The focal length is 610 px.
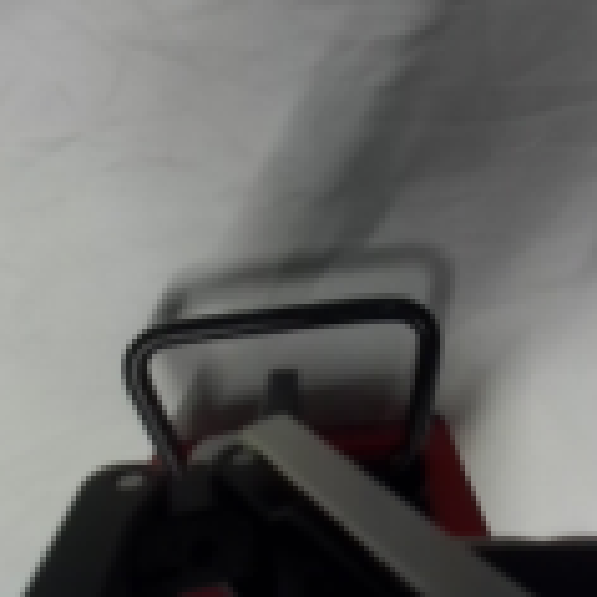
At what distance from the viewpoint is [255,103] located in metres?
0.193

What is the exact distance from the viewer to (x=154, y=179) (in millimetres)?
203

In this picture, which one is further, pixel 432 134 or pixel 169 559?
pixel 432 134

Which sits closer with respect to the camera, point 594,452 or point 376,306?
point 376,306

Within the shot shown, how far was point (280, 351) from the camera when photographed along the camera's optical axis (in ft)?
0.751

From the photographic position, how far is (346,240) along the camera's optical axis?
0.211 m

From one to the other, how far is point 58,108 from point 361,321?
0.377ft

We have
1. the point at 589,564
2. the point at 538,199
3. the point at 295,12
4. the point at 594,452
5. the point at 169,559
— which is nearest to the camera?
the point at 589,564

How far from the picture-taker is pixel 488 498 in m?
0.257

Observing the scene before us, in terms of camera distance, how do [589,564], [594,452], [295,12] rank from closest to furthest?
[589,564], [295,12], [594,452]

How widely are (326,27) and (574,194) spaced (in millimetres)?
99

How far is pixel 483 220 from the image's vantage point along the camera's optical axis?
0.207 m

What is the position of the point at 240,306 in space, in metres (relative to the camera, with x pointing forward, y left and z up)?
(0.222, 0.021, -0.003)

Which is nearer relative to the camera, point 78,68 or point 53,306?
point 78,68

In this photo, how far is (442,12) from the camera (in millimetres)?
181

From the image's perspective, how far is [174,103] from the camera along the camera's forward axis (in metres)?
0.193

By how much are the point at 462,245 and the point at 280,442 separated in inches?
5.05

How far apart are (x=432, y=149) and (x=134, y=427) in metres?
0.153

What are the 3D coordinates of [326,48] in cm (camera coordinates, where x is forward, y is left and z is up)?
(18.6, -0.9, 7.6)

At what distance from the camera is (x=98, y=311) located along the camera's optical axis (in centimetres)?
22.3

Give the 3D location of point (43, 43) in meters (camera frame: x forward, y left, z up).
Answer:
(0.187, 0.075, 0.076)
